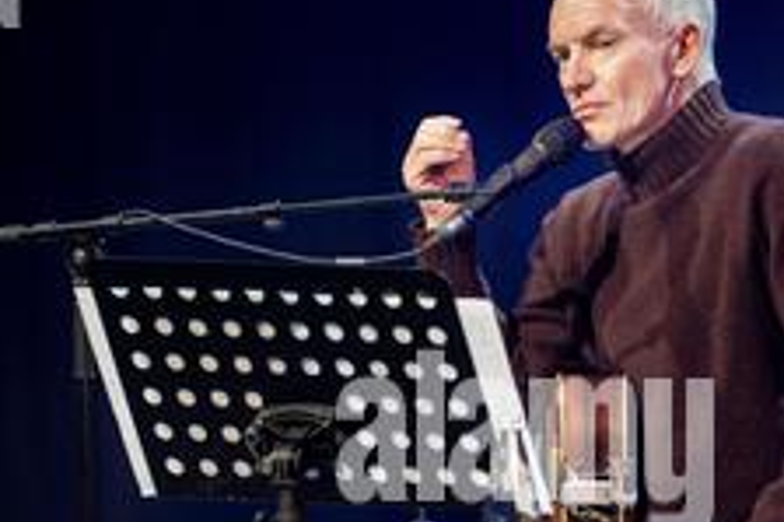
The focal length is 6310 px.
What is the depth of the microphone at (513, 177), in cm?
824.2
